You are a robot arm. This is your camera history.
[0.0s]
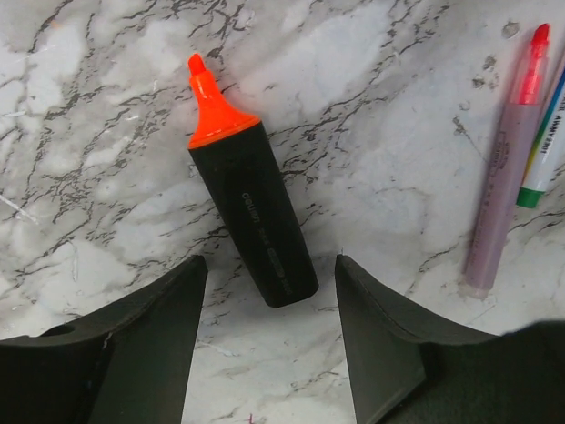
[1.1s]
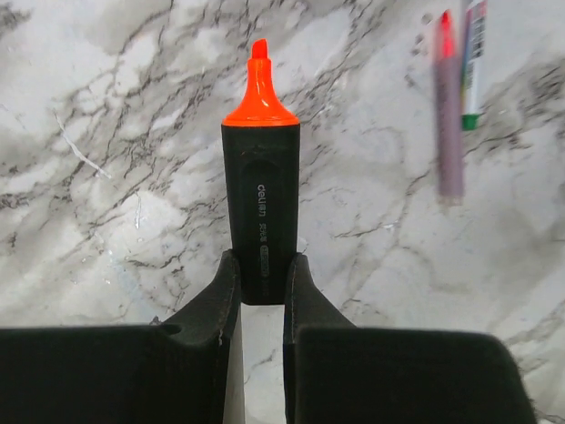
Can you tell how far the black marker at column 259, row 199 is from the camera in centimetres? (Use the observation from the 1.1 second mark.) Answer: around 12.8 centimeters
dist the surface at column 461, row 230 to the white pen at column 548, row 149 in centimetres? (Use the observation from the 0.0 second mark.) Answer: around 4.3 centimeters
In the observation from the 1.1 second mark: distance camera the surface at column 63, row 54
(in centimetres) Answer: around 18.1 centimeters
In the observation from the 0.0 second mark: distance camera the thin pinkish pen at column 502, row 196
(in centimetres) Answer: around 13.6 centimeters
